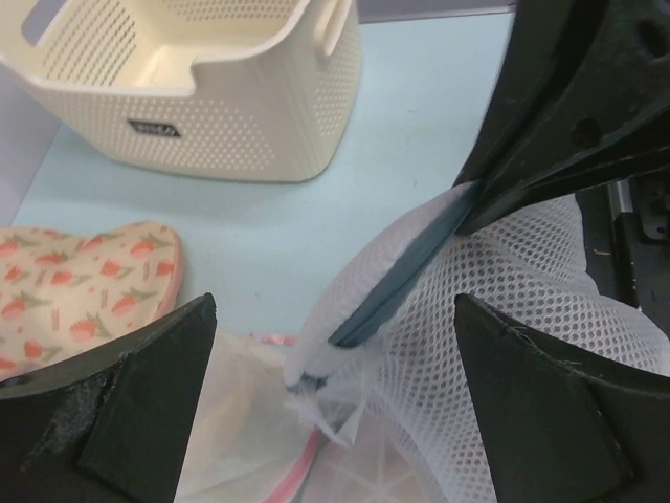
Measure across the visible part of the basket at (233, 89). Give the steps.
Actual size: about 35.2 cm
Opposite edges: (26, 90), (356, 90)
Apparent size = 356 - 26 = 330 px
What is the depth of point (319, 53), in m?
0.37
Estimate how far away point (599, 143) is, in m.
0.10
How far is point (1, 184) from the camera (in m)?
0.54
